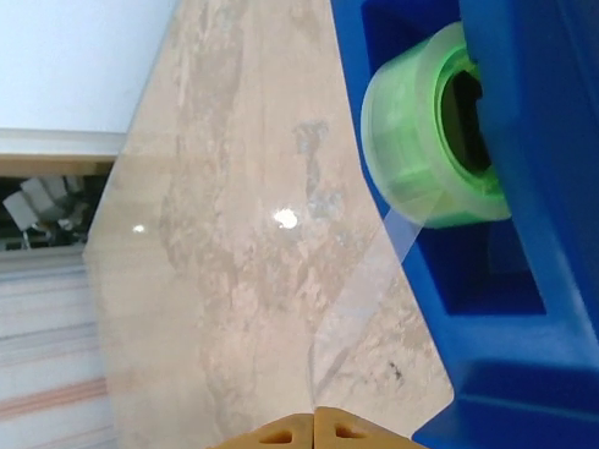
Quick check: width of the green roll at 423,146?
For the green roll at 423,146, the width is 26 millimeters.

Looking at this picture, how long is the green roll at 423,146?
Measured along its longest side, the green roll at 423,146 is about 41 millimeters.

